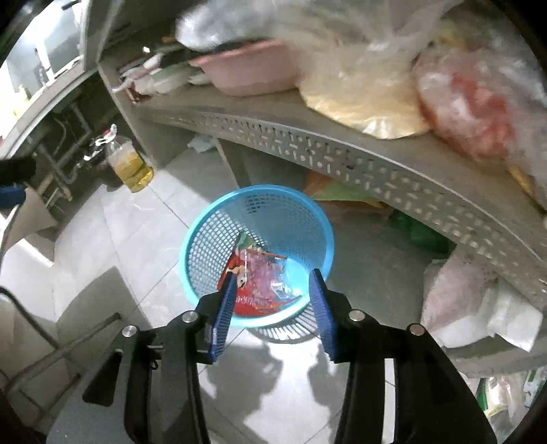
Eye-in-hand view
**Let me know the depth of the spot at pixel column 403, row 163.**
Approximately 15.1 cm.

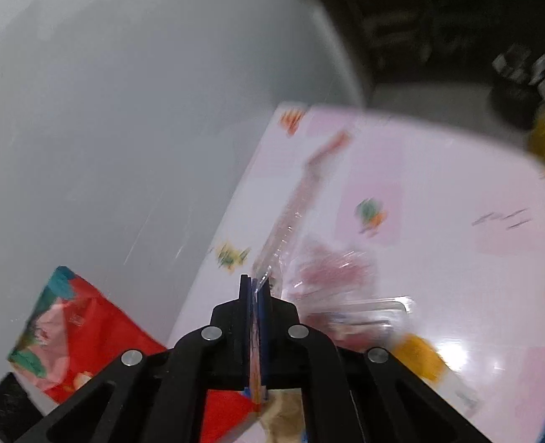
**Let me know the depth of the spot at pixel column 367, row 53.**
Approximately 106.2 cm.

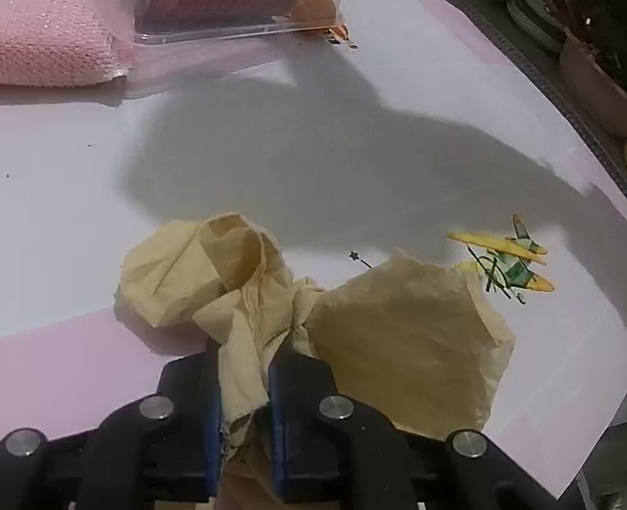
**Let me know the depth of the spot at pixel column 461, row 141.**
Approximately 24.2 cm.

